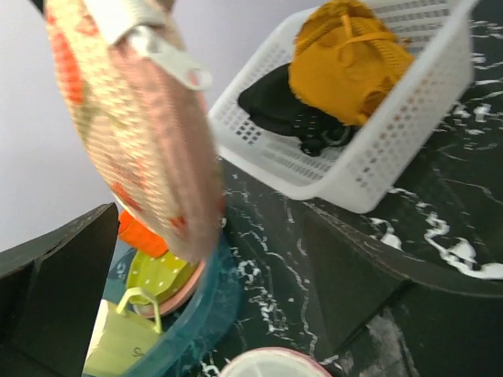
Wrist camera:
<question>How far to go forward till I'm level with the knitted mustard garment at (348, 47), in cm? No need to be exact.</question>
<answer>31</answer>
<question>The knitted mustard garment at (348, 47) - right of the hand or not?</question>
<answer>Yes.</answer>
